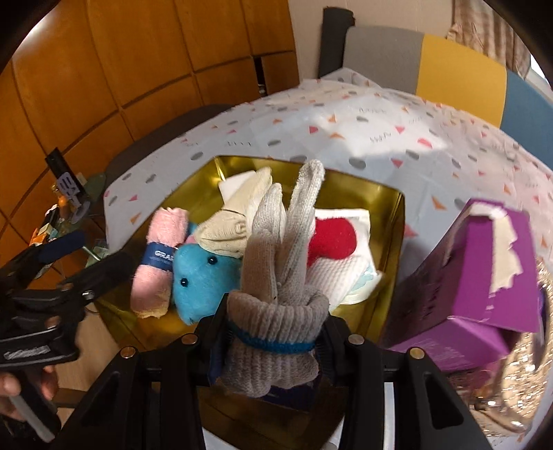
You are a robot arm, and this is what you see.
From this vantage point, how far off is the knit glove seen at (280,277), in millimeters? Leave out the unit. 97
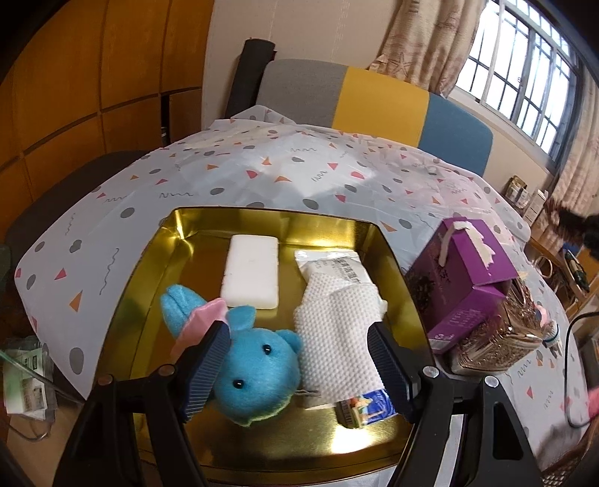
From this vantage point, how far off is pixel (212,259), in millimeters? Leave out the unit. 278
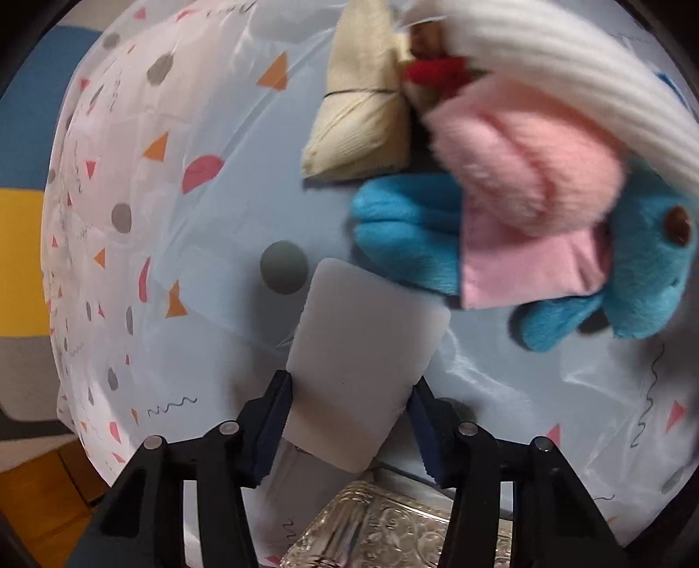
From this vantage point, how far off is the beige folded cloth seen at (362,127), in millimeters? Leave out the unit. 81
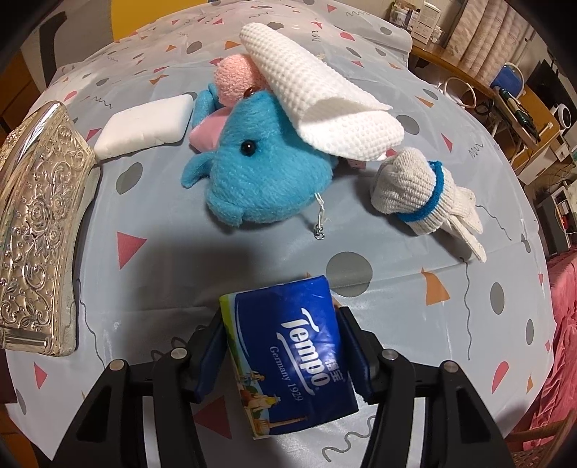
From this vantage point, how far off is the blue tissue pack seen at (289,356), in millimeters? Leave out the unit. 88
